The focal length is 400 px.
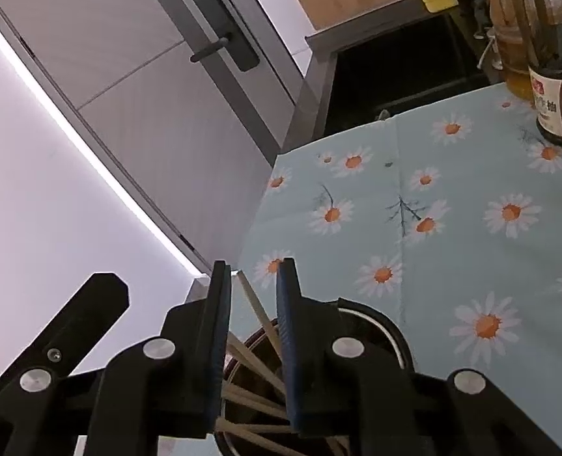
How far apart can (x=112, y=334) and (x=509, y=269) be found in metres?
1.532

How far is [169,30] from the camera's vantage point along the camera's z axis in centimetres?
107.4

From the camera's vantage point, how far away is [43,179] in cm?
132.1

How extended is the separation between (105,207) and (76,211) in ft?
0.502

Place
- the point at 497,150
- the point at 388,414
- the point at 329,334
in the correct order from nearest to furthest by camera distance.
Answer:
the point at 388,414, the point at 329,334, the point at 497,150

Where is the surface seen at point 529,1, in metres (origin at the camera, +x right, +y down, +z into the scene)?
(0.255, -0.212, 0.293)

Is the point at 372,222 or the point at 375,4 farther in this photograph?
the point at 375,4

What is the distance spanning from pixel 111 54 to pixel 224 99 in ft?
1.408

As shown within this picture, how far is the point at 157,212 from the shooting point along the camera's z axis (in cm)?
170.3

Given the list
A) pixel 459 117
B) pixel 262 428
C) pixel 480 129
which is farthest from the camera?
pixel 459 117

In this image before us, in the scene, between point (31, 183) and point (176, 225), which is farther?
point (176, 225)

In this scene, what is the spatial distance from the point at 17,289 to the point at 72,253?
0.286 meters

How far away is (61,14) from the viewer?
1.063m

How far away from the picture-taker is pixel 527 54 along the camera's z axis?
34.5cm

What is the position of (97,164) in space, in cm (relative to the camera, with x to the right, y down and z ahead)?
(-77.6, -25.6, 155.1)

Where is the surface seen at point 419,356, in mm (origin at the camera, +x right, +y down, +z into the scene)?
(123, 116, 329)

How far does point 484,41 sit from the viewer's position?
2.031 feet

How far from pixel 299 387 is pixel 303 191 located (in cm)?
52.1

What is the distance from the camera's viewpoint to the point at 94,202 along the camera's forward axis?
152.6cm

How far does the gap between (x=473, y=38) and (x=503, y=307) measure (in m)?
0.580

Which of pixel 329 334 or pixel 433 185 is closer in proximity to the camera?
pixel 329 334

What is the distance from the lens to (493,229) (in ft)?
1.227

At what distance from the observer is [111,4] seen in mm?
1025
